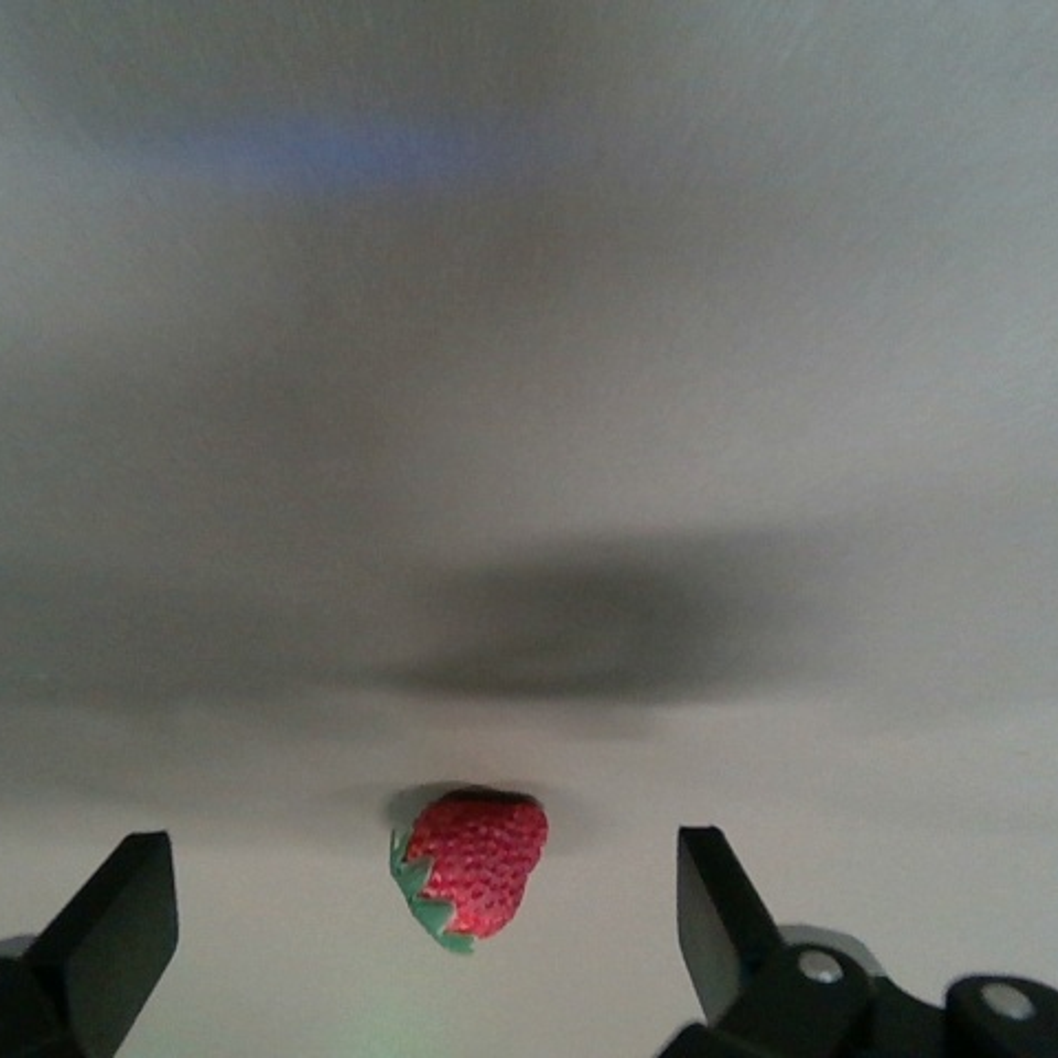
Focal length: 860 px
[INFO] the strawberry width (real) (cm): 3.8
